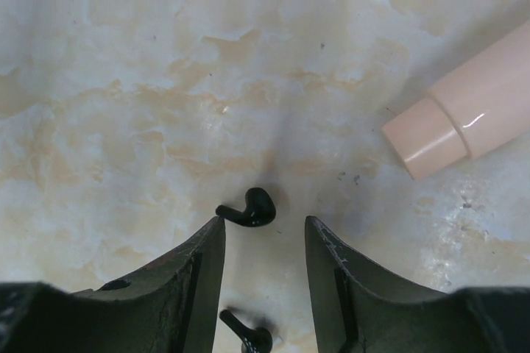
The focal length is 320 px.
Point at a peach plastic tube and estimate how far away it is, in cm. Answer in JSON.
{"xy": [492, 96], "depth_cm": 10.1}
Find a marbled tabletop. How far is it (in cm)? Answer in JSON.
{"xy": [95, 110], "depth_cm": 17.7}
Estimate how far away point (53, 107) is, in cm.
18.4
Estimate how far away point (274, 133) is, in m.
0.151
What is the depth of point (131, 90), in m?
0.169
